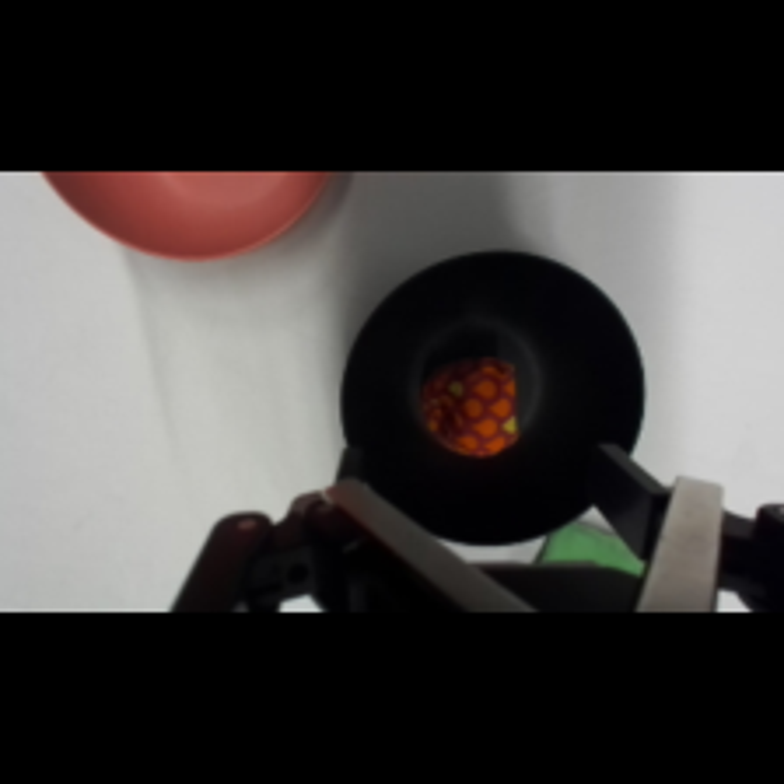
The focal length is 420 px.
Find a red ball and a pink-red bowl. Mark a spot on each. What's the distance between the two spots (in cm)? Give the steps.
Red ball: pixel (470, 404), depth ≈ 28.1 cm
Pink-red bowl: pixel (194, 208), depth ≈ 27.9 cm
Offset in the image plane ≈ 22.4 cm
Depth offset = 28.1 − 27.9 = 0.2 cm
Straight-line distance = √(offset in the image plane² + depth offset²) = √(22.4² + 0.2²) = 22.4 cm
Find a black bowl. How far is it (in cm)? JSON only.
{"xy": [390, 351], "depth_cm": 27.7}
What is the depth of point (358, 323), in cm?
29.5
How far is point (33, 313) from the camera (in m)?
0.292
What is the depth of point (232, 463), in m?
0.313
